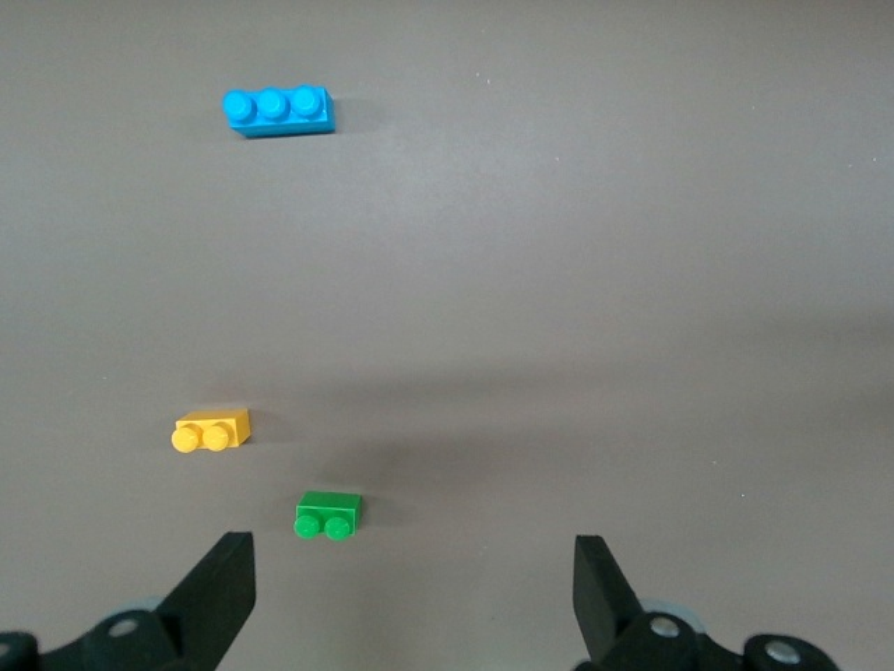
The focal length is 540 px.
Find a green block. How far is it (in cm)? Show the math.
Pixel: (324, 510)
Edges: (296, 513), (359, 518)
Size in pixels = sqrt((359 - 296)^2 + (518 - 513)^2) = 63 px
Actual size ≈ 6.6 cm
Depth = focal length * actual size / size in pixels = 540 * 6.6 / 63 = 56.6 cm
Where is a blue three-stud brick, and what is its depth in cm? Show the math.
Pixel: (302, 111)
Edges: (227, 115), (333, 107)
Size in pixels = sqrt((333 - 227)^2 + (115 - 107)^2) = 106 px
Actual size ≈ 9.8 cm
Depth = focal length * actual size / size in pixels = 540 * 9.8 / 106 = 49.9 cm
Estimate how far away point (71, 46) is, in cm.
53.3
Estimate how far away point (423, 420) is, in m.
0.60
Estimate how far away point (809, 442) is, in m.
0.61
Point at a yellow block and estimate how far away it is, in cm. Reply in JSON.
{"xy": [210, 429], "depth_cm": 54.8}
